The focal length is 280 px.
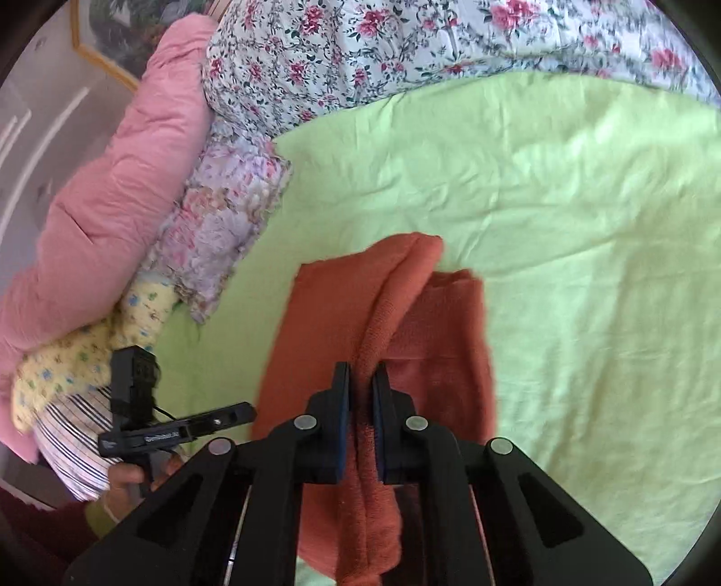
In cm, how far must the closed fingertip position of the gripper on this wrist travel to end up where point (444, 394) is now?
8.7

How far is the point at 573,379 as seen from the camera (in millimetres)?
155

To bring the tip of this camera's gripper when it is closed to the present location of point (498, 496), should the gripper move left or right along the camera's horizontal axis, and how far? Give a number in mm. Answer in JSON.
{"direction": "right", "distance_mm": 34}

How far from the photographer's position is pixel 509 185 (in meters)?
0.242

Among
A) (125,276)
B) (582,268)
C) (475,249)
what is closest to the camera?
(582,268)

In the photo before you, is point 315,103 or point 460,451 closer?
point 460,451

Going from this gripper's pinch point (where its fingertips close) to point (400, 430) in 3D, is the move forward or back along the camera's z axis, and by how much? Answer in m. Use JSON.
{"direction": "back", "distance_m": 0.051}

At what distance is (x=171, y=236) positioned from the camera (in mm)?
515

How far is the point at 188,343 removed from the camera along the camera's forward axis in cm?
52.5

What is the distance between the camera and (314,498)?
0.113 metres

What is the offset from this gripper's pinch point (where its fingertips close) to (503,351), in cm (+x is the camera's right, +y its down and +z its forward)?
(11.3, 0.3, 6.9)

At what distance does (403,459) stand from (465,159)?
320 mm

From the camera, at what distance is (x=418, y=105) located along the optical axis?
0.308m

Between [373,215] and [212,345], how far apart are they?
0.387m

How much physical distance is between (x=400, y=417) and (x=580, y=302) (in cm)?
18.8

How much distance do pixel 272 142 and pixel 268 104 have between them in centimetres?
10.6

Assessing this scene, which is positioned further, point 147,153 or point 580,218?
point 147,153

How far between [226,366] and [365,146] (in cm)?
42.2

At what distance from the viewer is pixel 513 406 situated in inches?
7.03

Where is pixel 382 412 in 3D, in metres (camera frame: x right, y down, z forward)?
(0.007, 0.036, 0.086)

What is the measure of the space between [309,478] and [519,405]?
17.6 centimetres

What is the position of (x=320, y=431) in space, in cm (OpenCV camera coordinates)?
(-1.2, 3.9, 7.7)

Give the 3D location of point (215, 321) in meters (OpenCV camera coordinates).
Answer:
(-0.299, 0.041, 0.519)

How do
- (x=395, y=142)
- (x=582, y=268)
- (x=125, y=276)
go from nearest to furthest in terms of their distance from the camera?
(x=582, y=268)
(x=395, y=142)
(x=125, y=276)

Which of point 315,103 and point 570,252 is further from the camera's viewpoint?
point 315,103

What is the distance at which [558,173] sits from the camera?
0.672ft

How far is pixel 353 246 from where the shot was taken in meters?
0.349
